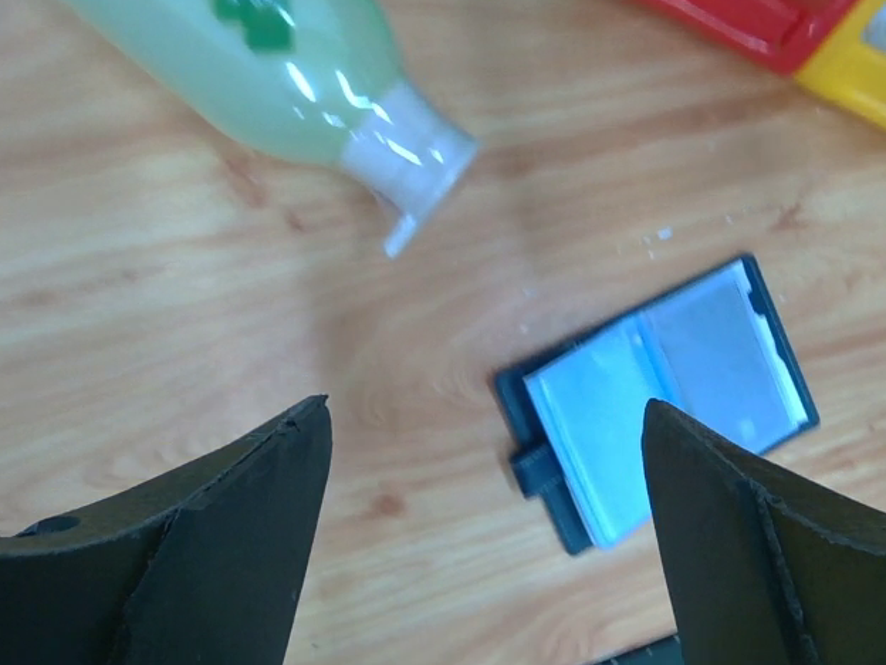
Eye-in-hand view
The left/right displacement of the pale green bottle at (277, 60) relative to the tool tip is 8 cm left.
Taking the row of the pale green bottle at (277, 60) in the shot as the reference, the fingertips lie below it.
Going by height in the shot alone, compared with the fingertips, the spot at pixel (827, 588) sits lower.
